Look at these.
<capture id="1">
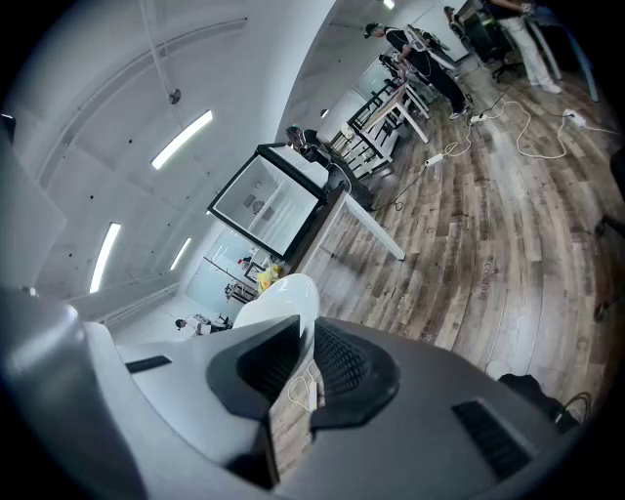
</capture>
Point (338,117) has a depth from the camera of 2906 mm.
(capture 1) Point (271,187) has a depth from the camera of 935 mm.
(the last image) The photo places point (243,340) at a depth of 65 mm.
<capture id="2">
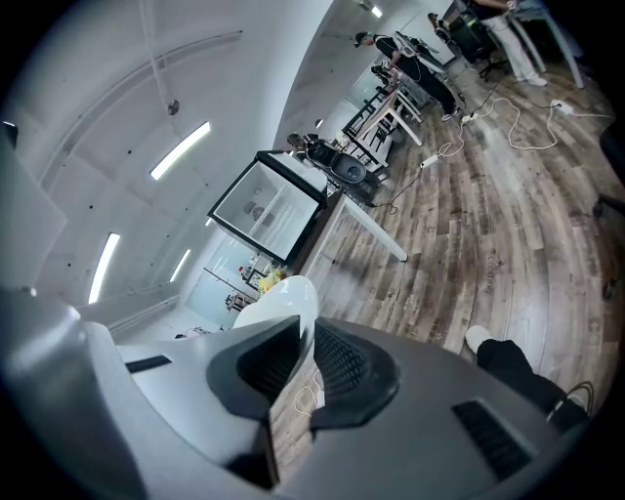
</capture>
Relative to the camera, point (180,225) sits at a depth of 3010 mm.
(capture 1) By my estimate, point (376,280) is 1197 mm from the camera.
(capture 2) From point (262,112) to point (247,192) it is 2855 mm.
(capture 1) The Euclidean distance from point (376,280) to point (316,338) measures 1255 mm.
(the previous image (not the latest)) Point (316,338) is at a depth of 97 mm.
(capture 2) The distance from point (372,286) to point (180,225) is 4316 mm.
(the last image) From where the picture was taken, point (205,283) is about 3526 mm away.
